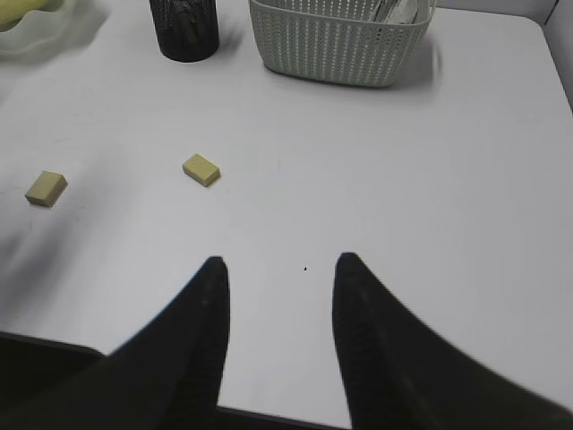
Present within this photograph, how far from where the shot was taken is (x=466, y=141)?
45.9cm

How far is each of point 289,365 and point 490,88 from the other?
391 millimetres

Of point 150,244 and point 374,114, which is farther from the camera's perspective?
point 374,114

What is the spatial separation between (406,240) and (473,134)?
0.160 meters

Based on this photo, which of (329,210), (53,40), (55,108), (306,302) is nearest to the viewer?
(306,302)

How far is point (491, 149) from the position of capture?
45.2 centimetres

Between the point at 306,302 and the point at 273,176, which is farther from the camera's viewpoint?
the point at 273,176

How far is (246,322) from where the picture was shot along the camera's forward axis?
1.103 feet

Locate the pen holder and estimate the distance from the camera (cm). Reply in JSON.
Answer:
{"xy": [185, 27], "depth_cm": 50.7}

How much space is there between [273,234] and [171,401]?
1.063ft

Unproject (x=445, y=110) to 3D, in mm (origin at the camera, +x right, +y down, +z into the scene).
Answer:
(173, -97, 487)

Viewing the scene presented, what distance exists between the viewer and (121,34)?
1.850 feet

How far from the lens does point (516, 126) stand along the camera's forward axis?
0.472 m

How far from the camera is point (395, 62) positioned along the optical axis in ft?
1.545

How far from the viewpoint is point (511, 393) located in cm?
6.2

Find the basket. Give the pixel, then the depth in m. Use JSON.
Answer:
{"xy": [340, 40], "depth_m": 0.454}

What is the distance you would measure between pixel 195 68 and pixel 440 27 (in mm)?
326

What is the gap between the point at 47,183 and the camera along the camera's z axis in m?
0.402

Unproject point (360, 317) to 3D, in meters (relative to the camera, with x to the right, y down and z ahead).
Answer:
(0.015, 0.025, 0.091)
